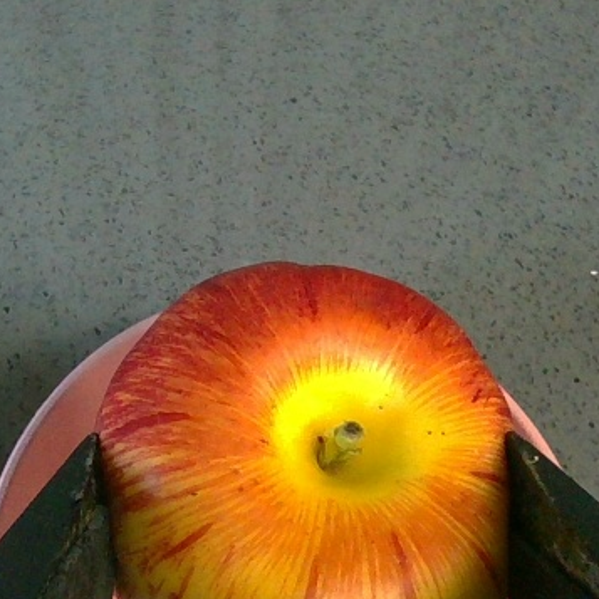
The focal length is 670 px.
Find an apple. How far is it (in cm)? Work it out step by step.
Pixel: (306, 423)
Endpoints: (106, 479), (505, 479)
Span in the image = 505 - 106 = 399 px
Actual span: about 5.3 cm
Distance = focal length * actual span / span in the image = 670 * 5.3 / 399 = 8.9 cm
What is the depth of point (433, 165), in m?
0.28
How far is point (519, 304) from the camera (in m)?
0.25
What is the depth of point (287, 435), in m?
0.09
